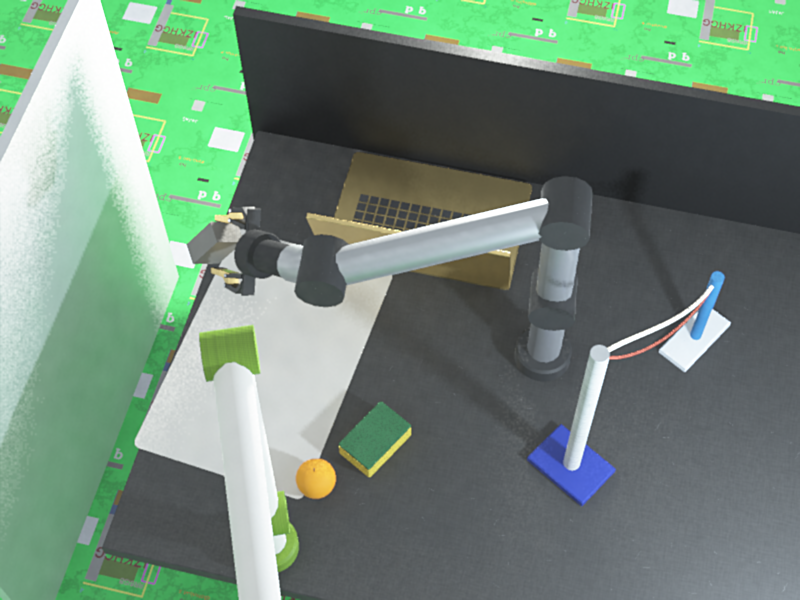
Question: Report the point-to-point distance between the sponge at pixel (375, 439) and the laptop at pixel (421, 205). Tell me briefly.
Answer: Close to 0.48 meters.

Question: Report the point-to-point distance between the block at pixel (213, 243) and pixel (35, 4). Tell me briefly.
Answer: Close to 1.79 meters.

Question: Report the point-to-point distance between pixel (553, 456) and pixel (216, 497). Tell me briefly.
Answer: Close to 0.54 meters.

